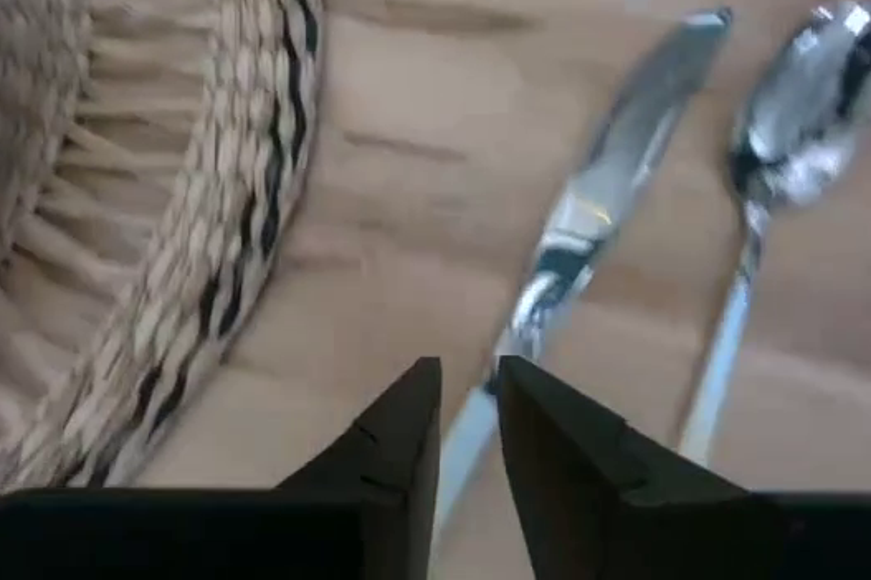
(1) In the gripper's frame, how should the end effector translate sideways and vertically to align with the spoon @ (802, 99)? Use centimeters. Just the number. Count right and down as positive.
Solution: [9.6, -5.2]
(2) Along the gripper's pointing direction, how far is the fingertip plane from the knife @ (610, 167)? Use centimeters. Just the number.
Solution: 5.1
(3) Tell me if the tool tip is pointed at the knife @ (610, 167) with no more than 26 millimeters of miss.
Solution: no
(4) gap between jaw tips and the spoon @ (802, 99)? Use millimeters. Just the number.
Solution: 125
